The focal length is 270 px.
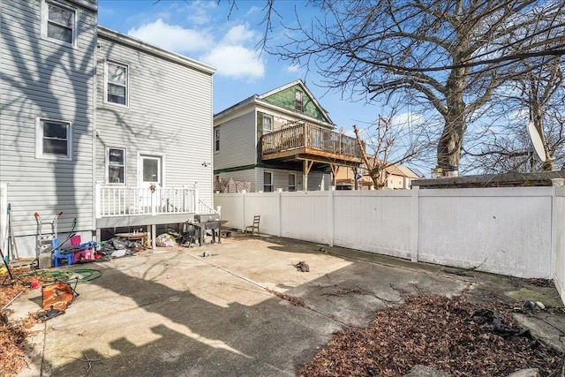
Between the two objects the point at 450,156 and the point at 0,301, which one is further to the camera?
the point at 450,156

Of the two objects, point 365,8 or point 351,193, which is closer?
point 365,8

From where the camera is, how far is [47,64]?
6.95 m

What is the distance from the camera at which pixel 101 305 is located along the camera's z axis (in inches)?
157

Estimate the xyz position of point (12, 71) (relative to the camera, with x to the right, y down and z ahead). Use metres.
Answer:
(-6.61, -2.85, 6.52)

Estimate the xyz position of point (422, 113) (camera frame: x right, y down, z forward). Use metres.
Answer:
(2.26, -1.21, 4.30)

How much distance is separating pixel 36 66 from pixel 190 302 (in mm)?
7404

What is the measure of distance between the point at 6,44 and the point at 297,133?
9.77 meters

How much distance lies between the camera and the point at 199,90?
11.1 meters

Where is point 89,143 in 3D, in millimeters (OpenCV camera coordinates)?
(-5460, -1274, 7535)

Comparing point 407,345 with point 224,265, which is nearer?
point 407,345

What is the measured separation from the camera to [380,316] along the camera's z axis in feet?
11.6

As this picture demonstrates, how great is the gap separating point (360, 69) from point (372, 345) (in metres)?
3.16

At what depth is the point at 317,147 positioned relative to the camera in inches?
505

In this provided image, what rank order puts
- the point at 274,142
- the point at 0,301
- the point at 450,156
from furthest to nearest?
the point at 274,142, the point at 450,156, the point at 0,301

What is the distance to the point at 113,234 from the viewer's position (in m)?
8.81

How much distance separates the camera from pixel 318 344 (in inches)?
114

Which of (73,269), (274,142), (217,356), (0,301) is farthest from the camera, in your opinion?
(274,142)

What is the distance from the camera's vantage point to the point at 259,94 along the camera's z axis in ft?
45.5

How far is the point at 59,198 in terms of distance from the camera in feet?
23.0

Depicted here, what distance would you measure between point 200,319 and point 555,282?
18.2 feet

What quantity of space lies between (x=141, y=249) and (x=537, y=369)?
8.63 m

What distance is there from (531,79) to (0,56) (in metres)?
10.7
